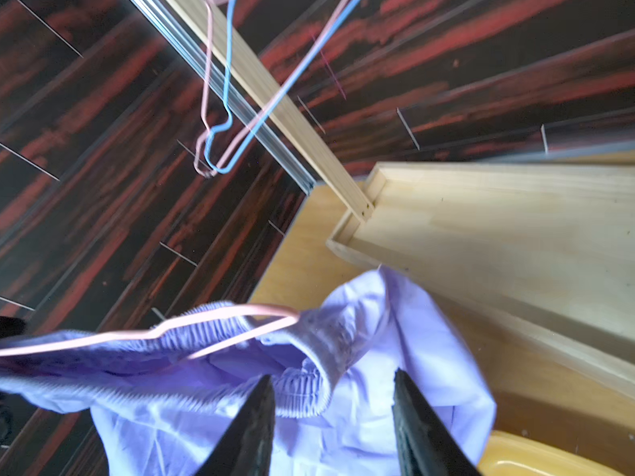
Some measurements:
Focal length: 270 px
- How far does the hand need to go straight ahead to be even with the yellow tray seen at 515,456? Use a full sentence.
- The gripper's remaining advance to be level with the yellow tray seen at 515,456 is 9.0cm.
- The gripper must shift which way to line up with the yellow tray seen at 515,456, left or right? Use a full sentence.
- Measured against the claw, the yellow tray seen at 515,456 lies right.
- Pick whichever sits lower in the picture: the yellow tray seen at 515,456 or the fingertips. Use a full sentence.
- The yellow tray seen at 515,456 is lower in the picture.
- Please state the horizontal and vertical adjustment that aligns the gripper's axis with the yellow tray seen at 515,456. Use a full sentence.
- To center the yellow tray seen at 515,456 on the tool axis, the gripper moves 19.2cm to the right and 22.6cm down.
